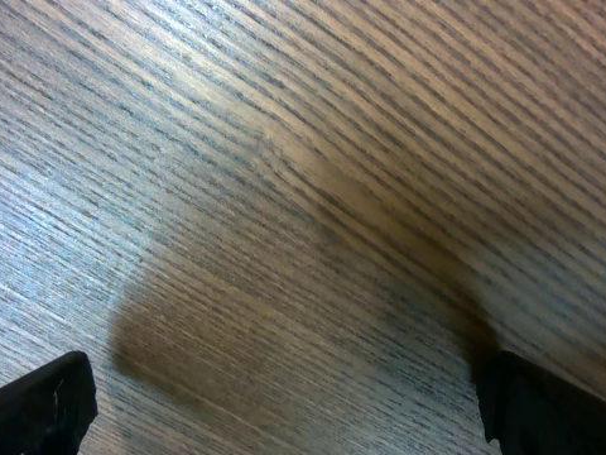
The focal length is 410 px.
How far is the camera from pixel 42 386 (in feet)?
0.248

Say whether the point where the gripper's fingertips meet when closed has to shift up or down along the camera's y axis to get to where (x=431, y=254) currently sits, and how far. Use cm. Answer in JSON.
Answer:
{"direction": "up", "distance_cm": 2.8}

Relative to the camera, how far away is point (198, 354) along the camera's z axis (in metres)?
0.101

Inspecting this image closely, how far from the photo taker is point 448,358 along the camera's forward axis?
9.9cm

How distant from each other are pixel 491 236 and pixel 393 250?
0.022 metres

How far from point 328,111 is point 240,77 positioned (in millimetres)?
20

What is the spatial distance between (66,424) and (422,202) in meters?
0.089

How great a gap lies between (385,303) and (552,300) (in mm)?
38

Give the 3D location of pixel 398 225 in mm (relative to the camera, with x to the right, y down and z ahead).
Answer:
(21, 0, 92)

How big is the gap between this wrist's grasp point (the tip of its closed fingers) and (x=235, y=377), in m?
0.017

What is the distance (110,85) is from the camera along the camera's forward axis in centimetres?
8.7

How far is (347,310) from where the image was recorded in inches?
3.82

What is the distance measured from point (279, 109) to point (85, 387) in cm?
7.6

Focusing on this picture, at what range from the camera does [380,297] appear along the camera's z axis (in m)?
0.096

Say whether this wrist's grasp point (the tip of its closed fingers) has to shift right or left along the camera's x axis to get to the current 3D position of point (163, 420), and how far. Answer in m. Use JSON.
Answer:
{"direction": "left", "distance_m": 0.034}

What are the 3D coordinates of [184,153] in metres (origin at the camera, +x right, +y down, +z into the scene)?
(-0.026, -0.016, 0.090)

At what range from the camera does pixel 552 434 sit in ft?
0.245

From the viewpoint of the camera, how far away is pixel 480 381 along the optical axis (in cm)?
10.0

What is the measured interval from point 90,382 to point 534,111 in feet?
0.376

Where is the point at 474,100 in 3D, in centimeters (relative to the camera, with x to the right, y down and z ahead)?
(3.6, -2.6, 8.5)

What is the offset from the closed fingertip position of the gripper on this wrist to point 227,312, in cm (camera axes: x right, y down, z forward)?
(-1.6, -1.3, 0.3)

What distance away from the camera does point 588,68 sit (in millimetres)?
83
